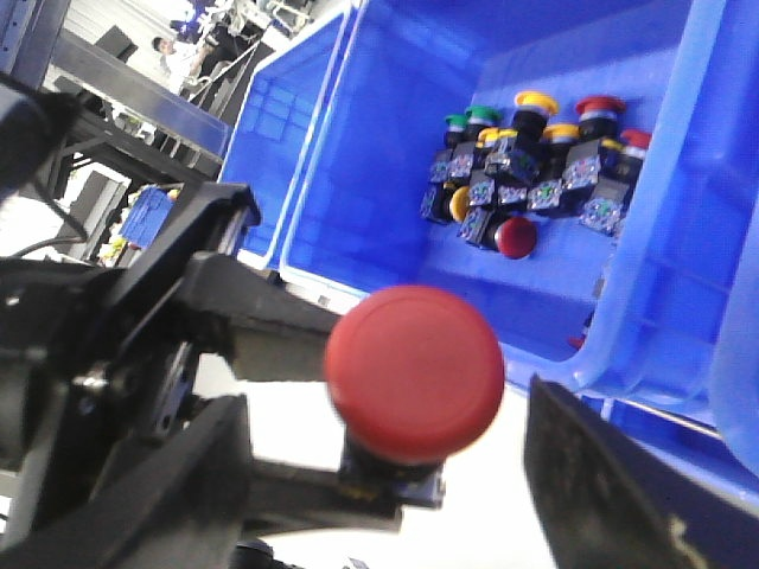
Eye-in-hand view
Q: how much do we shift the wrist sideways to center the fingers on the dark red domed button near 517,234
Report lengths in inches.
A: right by 4.7 inches
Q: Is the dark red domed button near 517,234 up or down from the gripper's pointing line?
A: down
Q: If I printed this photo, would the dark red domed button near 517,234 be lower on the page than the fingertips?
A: no
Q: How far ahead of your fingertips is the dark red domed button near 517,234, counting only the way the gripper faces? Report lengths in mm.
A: ~400 millimetres
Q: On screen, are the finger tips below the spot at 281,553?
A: no
